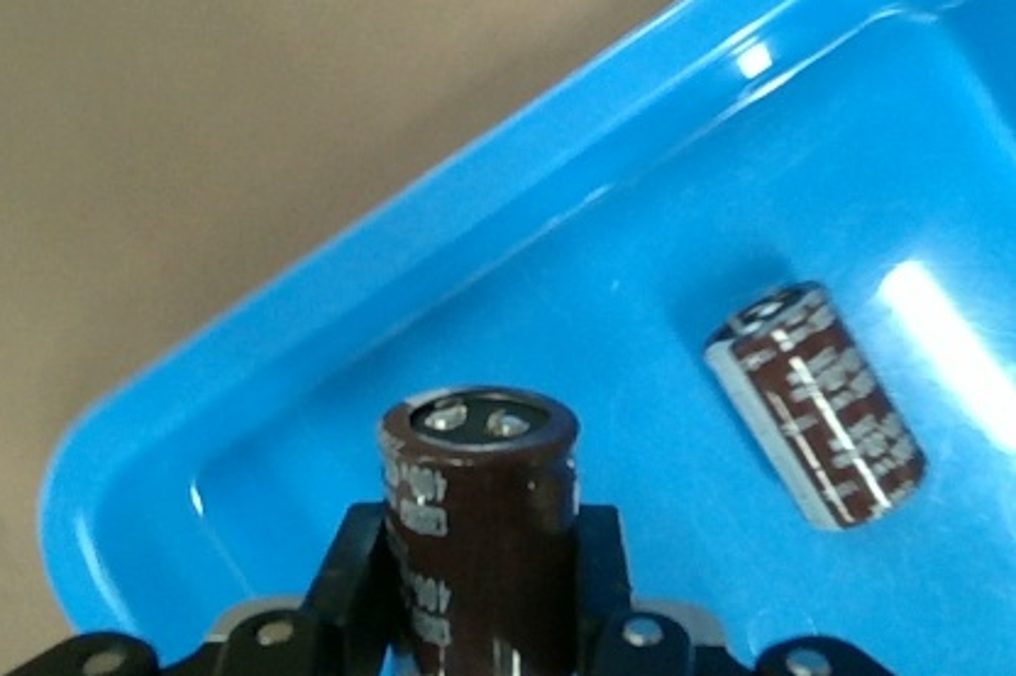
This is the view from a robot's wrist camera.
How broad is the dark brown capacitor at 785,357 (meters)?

around 0.027 meters

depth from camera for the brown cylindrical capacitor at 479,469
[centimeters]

around 13.1 centimeters

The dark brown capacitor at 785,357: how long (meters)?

around 0.051 meters

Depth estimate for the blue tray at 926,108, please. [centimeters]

around 21.3 centimeters

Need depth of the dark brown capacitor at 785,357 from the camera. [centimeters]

around 19.2 centimeters

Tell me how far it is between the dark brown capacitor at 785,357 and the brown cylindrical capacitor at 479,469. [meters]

around 0.084 meters

